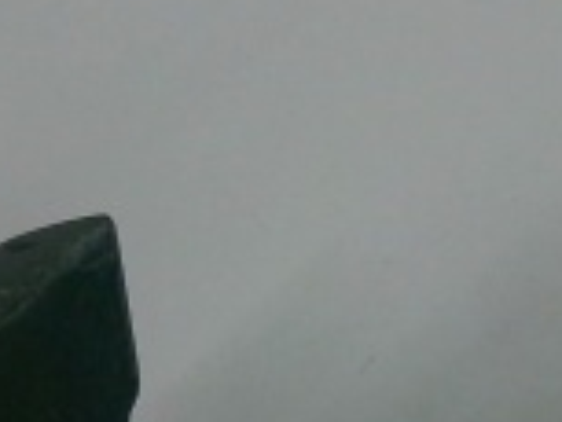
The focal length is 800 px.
Operator: How far back from the lens is the point at column 277, row 174? Tell me briefly.
Robot: Around 17.9 centimeters.
Operator: The point at column 556, row 192 is how far from the camera? Tell me briefly.
Robot: Roughly 15.3 centimeters from the viewpoint.
Operator: which one closer to camera, the point at column 60, row 387 or the point at column 453, row 214? Tell me briefly.
Robot: The point at column 60, row 387 sits closer.
Operator: Which one is more distant from the lens: the point at column 38, row 354 or the point at column 56, row 188? Tell me briefly.
Robot: The point at column 56, row 188, by depth.
Operator: Measure the point at column 60, row 387 to the point at column 56, row 188, straight line. Tell me briefly.
Robot: Somewhere around 12.2 centimeters.
